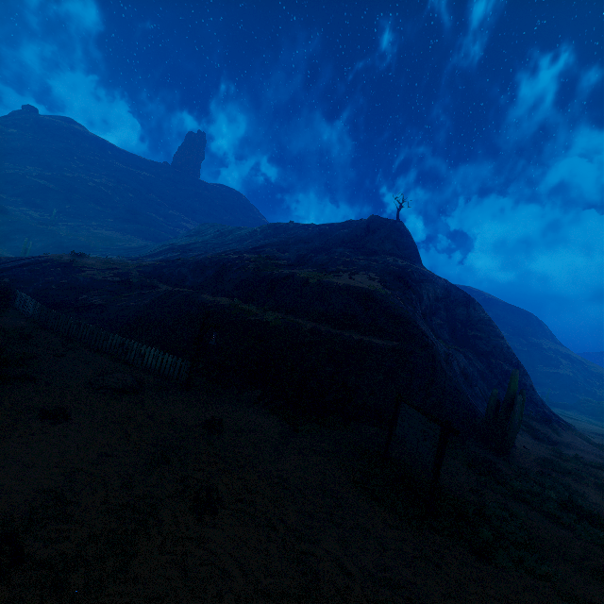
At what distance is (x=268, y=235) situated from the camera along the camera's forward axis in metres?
52.3

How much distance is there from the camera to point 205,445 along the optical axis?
7793mm

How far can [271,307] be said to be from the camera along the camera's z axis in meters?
19.0

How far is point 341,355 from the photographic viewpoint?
14.4m

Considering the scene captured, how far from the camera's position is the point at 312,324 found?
1588 centimetres

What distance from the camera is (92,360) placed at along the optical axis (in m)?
12.3

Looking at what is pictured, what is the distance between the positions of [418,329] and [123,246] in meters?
73.4

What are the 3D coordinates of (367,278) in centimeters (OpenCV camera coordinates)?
(533, -188, 2453)

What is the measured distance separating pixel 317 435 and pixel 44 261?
2806 cm

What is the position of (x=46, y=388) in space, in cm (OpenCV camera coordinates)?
(-739, 250, 874)

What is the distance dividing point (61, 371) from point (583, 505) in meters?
18.6

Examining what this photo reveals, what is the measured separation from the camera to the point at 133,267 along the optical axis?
29859mm

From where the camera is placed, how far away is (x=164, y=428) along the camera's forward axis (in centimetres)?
815

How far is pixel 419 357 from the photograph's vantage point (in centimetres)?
1590

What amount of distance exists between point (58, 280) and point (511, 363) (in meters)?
41.2

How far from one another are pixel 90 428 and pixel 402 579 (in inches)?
284

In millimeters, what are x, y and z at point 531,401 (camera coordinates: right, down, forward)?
(20961, 9082, 27547)

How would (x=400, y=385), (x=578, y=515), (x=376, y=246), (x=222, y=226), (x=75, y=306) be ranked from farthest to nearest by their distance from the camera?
1. (x=222, y=226)
2. (x=376, y=246)
3. (x=75, y=306)
4. (x=400, y=385)
5. (x=578, y=515)

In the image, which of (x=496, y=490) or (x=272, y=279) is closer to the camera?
(x=496, y=490)

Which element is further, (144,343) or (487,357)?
(487,357)

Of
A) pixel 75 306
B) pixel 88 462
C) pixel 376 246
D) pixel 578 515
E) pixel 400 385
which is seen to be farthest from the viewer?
pixel 376 246

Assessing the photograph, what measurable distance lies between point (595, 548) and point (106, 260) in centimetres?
3729
